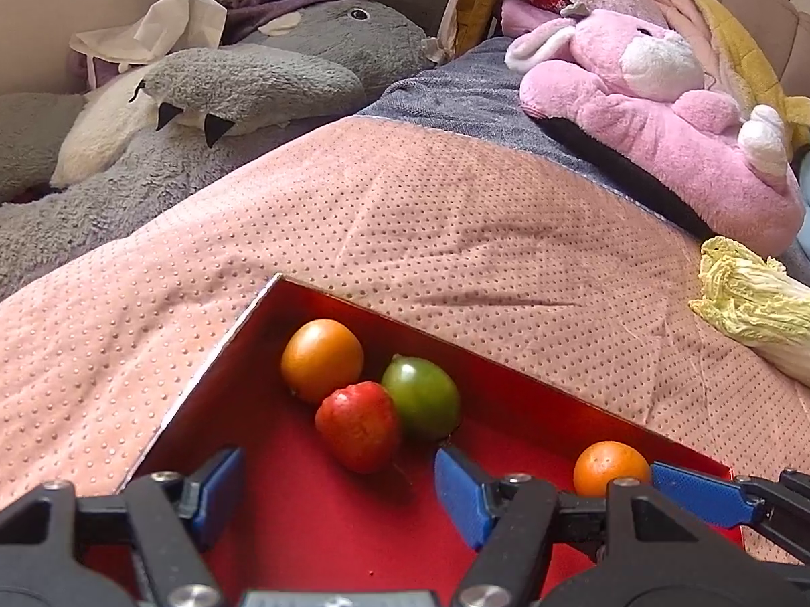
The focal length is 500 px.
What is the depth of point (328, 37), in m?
0.929
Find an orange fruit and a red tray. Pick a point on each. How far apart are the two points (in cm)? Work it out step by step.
Orange fruit: pixel (323, 353), depth ≈ 18.1 cm
Red tray: pixel (312, 525), depth ≈ 16.1 cm
Offset across the image ≈ 5.8 cm
Depth offset = 18.1 − 16.1 = 2.0 cm
Straight-line distance = √(offset across the image² + depth offset²) = √(5.8² + 2.0²) = 6.1 cm
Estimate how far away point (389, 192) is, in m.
0.304
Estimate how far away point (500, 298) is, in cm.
26.2
